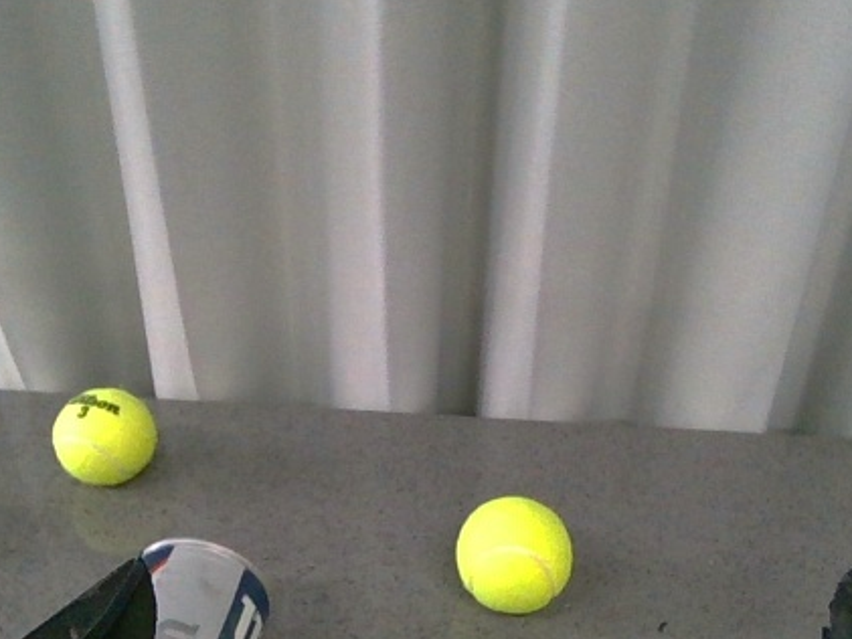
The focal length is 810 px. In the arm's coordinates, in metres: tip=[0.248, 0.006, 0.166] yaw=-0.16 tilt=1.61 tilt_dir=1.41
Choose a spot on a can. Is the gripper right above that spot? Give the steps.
Can: pixel (211, 597)
Going straight down, the gripper lands: below the picture
Gap right in the picture ≈ -0.102 m
Gap up in the picture ≈ 0.206 m
Picture right, in the arm's axes = (cos(yaw), sin(yaw)) = (cos(-0.16), sin(-0.16)) = (0.987, -0.159)
Picture up, in the arm's axes = (-sin(yaw), cos(yaw)) = (0.159, 0.987)
Move = gap right * picture right + gap up * picture up = -0.102 * (0.987, -0.159) + 0.206 * (0.159, 0.987) = (-0.068, 0.220) m
Target = tip + move = (0.248, 0.006) + (-0.068, 0.220) = (0.180, 0.226) m
Distance to move = sqrt((-0.068)^2 + 0.220^2) = 0.230 m
Lined up (within 0.02 m)? 0.230 >= 0.02, so no
